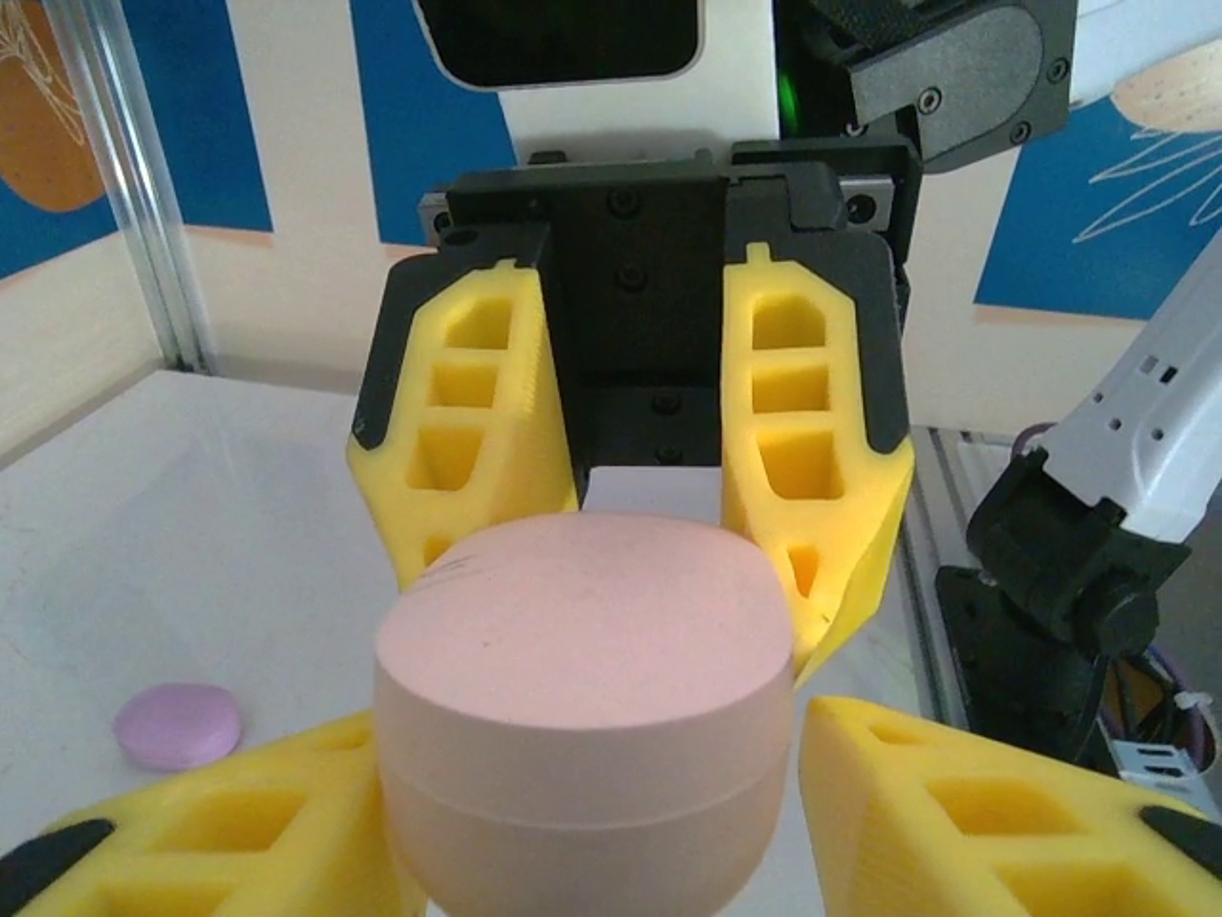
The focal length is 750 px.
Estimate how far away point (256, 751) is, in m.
0.074
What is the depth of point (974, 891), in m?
0.053
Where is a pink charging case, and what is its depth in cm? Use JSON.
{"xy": [583, 696], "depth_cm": 5.7}
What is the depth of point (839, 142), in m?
0.138
